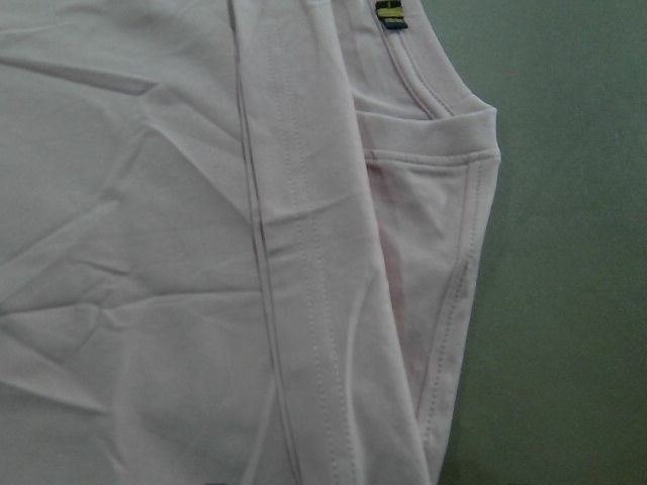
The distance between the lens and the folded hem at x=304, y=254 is seventeen centimetres.
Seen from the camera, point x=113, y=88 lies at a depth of nineteen centimetres.
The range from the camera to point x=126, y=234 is seventeen centimetres.
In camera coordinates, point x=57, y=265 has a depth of seventeen centimetres.
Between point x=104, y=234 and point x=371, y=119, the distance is eleven centimetres.
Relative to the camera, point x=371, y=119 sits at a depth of nineteen centimetres.
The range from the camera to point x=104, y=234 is seventeen centimetres.
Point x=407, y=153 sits nineteen centimetres from the camera.
